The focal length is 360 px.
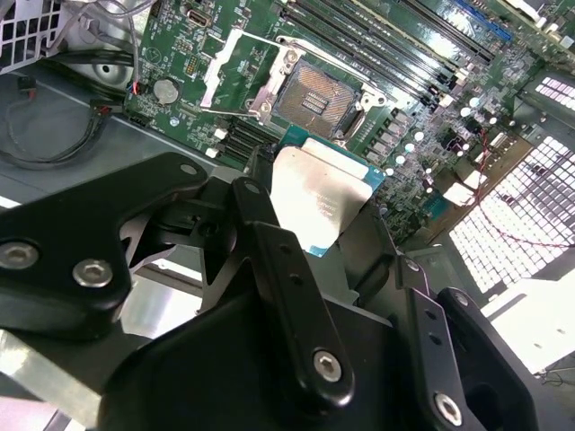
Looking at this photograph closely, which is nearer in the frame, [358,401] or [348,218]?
[358,401]

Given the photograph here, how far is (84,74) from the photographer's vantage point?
1.006 ft

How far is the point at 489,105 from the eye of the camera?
0.974 ft

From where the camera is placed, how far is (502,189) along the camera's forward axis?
293 mm

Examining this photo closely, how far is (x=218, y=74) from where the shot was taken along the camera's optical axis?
28.8cm

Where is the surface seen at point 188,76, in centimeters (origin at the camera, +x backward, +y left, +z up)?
(-29.0, 8.1, 11.2)

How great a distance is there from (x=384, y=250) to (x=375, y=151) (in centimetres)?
21.1

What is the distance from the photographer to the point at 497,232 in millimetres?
280

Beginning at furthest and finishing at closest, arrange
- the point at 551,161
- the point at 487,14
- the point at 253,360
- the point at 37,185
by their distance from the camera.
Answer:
the point at 551,161
the point at 487,14
the point at 37,185
the point at 253,360

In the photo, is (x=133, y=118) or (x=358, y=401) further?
(x=133, y=118)

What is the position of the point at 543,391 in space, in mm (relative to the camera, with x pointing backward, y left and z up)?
(-85, -62, -43)

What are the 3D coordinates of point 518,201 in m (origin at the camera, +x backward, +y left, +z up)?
(-0.274, -0.181, 0.009)

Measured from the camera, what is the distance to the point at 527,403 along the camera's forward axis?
8.0 cm

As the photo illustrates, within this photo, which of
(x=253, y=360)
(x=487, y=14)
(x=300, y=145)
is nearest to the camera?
(x=253, y=360)

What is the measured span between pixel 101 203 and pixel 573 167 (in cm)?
29.5

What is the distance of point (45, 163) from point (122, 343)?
209mm

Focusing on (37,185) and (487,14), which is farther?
(487,14)

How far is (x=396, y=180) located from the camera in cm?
34.0

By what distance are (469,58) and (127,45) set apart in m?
0.275

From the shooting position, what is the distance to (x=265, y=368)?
0.214 feet

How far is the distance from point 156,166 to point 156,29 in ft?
0.728

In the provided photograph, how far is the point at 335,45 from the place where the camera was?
0.890 ft

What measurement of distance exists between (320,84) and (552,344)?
1.719ft
